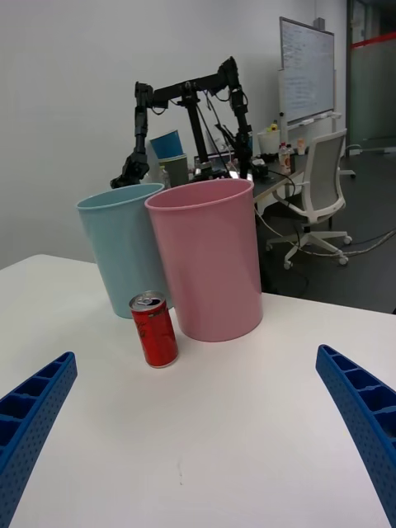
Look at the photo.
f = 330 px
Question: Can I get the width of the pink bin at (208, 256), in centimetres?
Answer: 14.3cm

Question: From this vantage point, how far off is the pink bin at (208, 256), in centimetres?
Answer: 44.5cm

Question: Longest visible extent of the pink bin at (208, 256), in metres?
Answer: 0.268m

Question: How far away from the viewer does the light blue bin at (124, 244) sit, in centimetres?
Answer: 54.9cm

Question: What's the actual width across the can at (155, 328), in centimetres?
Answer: 4.9cm

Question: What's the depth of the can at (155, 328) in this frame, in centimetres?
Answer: 44.9cm

